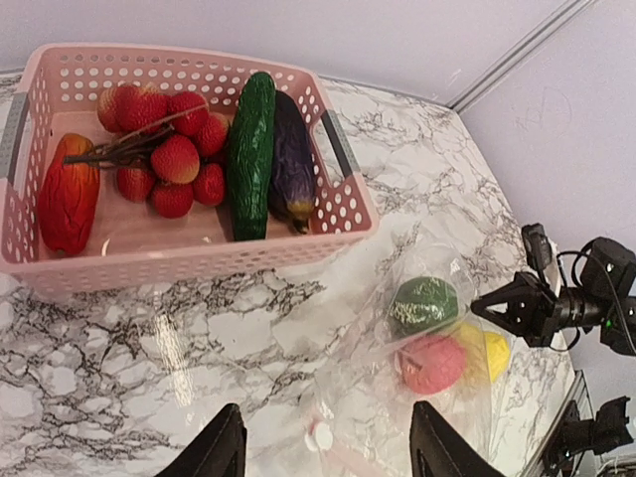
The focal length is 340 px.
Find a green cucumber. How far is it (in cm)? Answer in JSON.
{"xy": [250, 143], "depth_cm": 26.5}
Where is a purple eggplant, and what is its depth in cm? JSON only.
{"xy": [292, 186], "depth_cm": 31.2}
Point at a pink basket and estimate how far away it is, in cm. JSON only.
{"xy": [171, 250], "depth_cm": 18.8}
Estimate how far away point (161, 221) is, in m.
0.273
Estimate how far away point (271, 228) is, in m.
0.330
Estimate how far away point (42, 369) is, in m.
0.176
